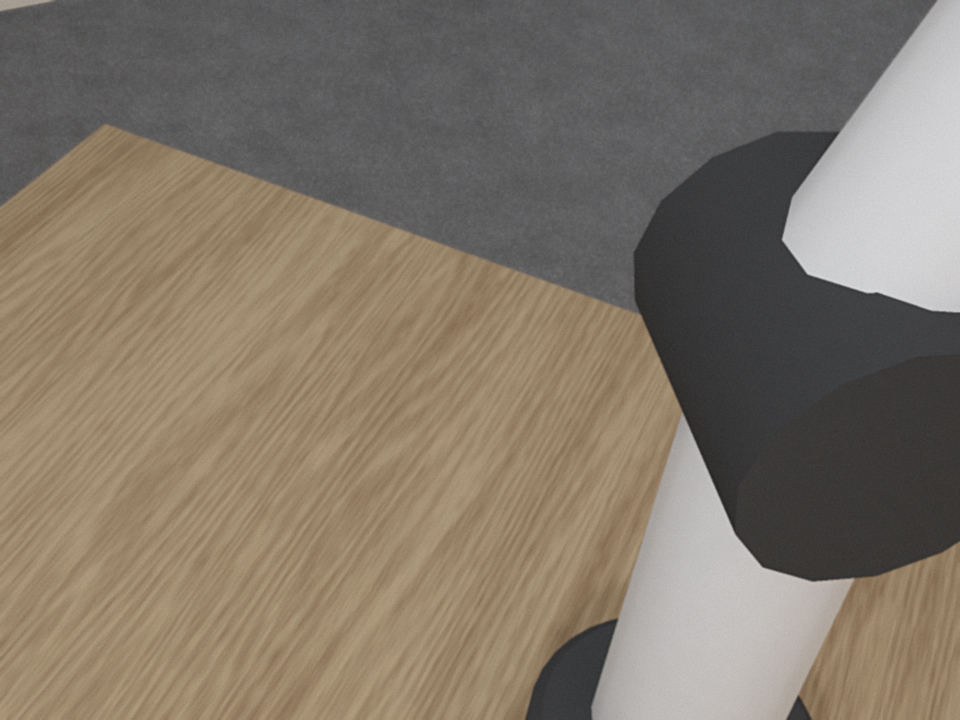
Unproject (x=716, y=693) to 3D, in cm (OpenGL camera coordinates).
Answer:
(6.2, -8.8, -35.8)

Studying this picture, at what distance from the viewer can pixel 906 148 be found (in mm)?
263

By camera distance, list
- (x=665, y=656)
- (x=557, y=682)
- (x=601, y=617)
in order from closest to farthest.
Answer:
(x=665, y=656) < (x=557, y=682) < (x=601, y=617)

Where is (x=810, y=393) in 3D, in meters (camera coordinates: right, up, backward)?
(0.064, -0.007, -0.265)

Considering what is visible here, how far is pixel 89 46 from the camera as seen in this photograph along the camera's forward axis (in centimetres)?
192.5

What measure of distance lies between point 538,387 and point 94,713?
22.7cm

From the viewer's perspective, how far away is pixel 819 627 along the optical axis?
0.347 metres

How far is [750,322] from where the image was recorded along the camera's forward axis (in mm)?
284

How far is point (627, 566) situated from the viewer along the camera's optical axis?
1.669ft

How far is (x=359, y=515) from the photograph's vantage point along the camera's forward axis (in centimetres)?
51.1

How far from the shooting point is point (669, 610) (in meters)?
0.350

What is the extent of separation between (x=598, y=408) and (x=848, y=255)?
0.981 feet

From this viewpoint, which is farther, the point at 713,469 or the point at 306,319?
the point at 306,319

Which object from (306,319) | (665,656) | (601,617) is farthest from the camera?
(306,319)

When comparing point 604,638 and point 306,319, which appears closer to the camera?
point 604,638

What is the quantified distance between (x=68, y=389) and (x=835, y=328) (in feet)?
1.181

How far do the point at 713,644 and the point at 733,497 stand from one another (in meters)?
0.078

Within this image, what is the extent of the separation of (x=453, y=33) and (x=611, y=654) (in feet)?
5.837

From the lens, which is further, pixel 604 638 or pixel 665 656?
pixel 604 638

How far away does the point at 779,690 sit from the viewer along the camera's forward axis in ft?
1.180

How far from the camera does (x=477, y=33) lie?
2.082 meters

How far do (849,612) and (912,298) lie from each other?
0.262 metres

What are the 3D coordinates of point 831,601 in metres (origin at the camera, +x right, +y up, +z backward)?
(0.088, -0.060, -0.339)
